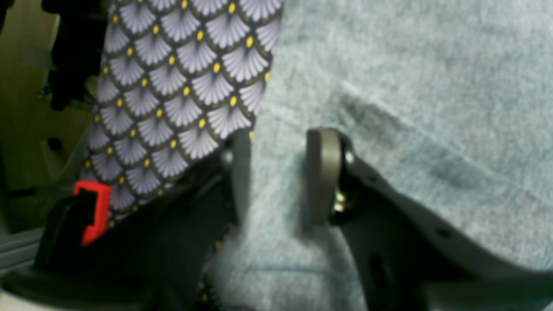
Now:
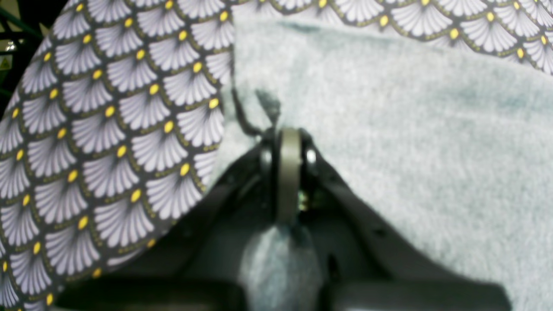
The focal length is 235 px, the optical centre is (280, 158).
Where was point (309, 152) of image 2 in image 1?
moved
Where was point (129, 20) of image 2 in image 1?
out of view
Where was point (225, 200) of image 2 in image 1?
on the gripper
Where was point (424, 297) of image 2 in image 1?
on the gripper
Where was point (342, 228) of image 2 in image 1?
on the gripper
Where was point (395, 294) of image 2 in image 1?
on the gripper
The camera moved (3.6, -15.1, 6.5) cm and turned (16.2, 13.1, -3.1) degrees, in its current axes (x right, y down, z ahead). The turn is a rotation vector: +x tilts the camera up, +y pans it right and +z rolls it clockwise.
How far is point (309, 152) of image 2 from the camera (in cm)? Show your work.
Same point in image 1: it moved, so can't triangulate
Depth by eye ≈ 9.8 cm
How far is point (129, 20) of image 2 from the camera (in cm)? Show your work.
Same point in image 1: out of view, so can't triangulate
Depth by eye ≈ 15.7 cm
